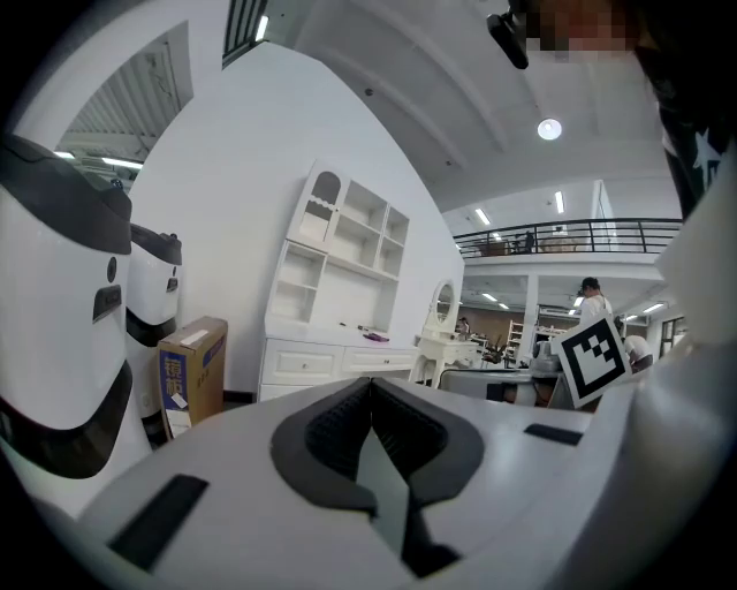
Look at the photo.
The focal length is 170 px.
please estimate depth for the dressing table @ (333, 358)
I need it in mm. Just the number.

836

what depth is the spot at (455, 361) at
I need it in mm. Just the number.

1915

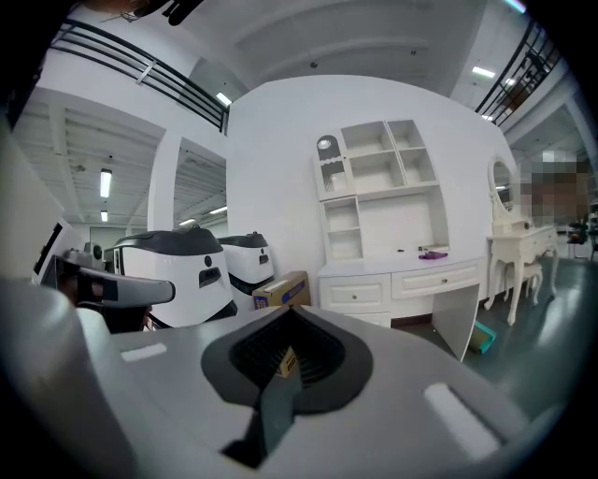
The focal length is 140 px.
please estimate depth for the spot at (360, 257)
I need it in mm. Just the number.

1126

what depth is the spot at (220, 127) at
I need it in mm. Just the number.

1933

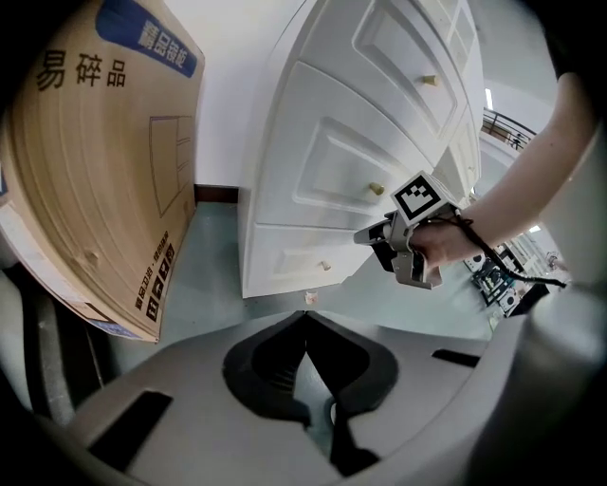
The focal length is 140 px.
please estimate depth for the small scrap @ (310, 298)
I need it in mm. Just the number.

489

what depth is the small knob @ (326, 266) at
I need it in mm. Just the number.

395

